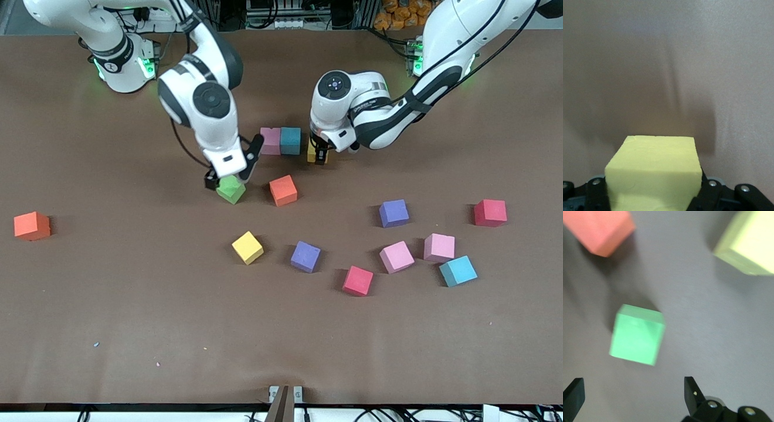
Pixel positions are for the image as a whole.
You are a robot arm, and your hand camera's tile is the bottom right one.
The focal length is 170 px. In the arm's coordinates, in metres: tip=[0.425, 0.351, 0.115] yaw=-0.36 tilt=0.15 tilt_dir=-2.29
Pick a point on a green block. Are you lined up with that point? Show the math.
Green block: at (637, 334)
Where the gripper would land: (639, 350)
Gap right in the picture ≈ -0.002 m
Gap up in the picture ≈ 0.023 m
Picture right, in the arm's axes = (cos(yaw), sin(yaw)) = (cos(-0.36), sin(-0.36)) = (0.936, -0.352)
Picture up, in the arm's axes = (-sin(yaw), cos(yaw)) = (0.352, 0.936)
Move = gap right * picture right + gap up * picture up = -0.002 * (0.936, -0.352) + 0.023 * (0.352, 0.936) = (0.006, 0.022) m
Target = tip + move = (0.425, 0.351) + (0.006, 0.022) = (0.431, 0.373) m
Distance to move = sqrt(0.006^2 + 0.022^2) = 0.023 m
Lined up (within 0.02 m)? 0.023 >= 0.02, so no
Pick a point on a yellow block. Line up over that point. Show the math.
Yellow block: at (753, 242)
Where the gripper would land: (639, 350)
Gap right in the picture ≈ 0.125 m
Gap up in the picture ≈ 0.130 m
Picture right, in the arm's axes = (cos(yaw), sin(yaw)) = (cos(-0.36), sin(-0.36)) = (0.936, -0.352)
Picture up, in the arm's axes = (-sin(yaw), cos(yaw)) = (0.352, 0.936)
Move = gap right * picture right + gap up * picture up = 0.125 * (0.936, -0.352) + 0.130 * (0.352, 0.936) = (0.163, 0.078) m
Target = tip + move = (0.425, 0.351) + (0.163, 0.078) = (0.588, 0.429) m
Distance to move = sqrt(0.163^2 + 0.078^2) = 0.181 m
Lined up to begin with (within 0.02 m)? 0.181 >= 0.02, so no
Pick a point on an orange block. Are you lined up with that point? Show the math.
Orange block: at (597, 228)
Where the gripper would land: (639, 350)
Gap right in the picture ≈ -0.043 m
Gap up in the picture ≈ 0.146 m
Picture right, in the arm's axes = (cos(yaw), sin(yaw)) = (cos(-0.36), sin(-0.36)) = (0.936, -0.352)
Picture up, in the arm's axes = (-sin(yaw), cos(yaw)) = (0.352, 0.936)
Move = gap right * picture right + gap up * picture up = -0.043 * (0.936, -0.352) + 0.146 * (0.352, 0.936) = (0.011, 0.152) m
Target = tip + move = (0.425, 0.351) + (0.011, 0.152) = (0.436, 0.503) m
Distance to move = sqrt(0.011^2 + 0.152^2) = 0.152 m
Lined up (within 0.02 m)? 0.152 >= 0.02, so no
